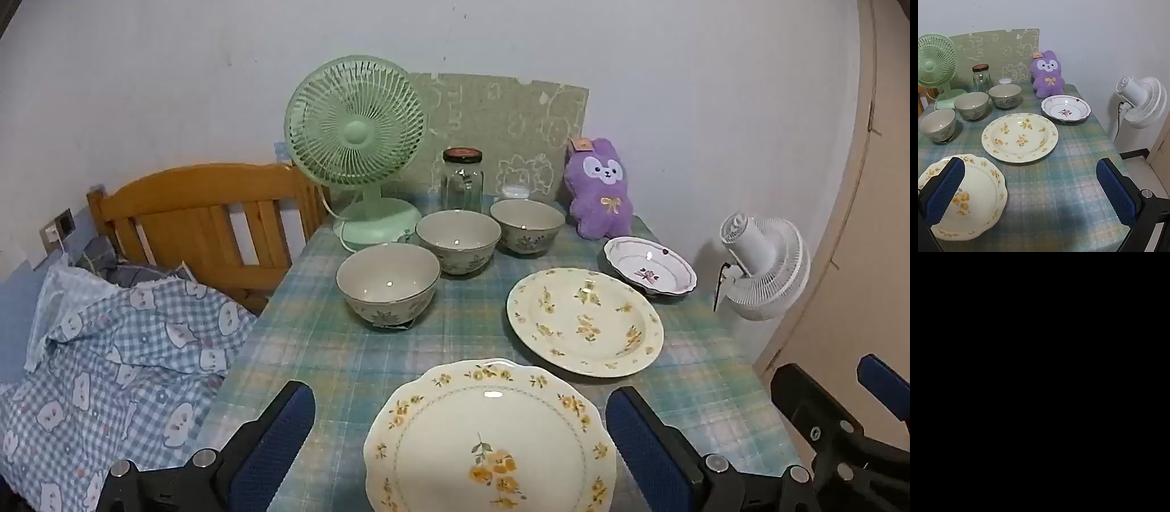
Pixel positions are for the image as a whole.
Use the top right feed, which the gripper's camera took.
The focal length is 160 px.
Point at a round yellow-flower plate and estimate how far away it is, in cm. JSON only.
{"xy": [1020, 136], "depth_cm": 46.0}
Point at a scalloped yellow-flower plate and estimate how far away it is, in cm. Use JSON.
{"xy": [977, 198], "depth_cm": 28.9}
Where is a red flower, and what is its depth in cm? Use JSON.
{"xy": [1065, 109], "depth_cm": 58.7}
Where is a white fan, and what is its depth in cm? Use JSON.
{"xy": [1141, 102], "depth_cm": 65.2}
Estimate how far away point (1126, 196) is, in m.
0.065
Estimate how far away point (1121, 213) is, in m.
0.065
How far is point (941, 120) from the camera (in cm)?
46.4
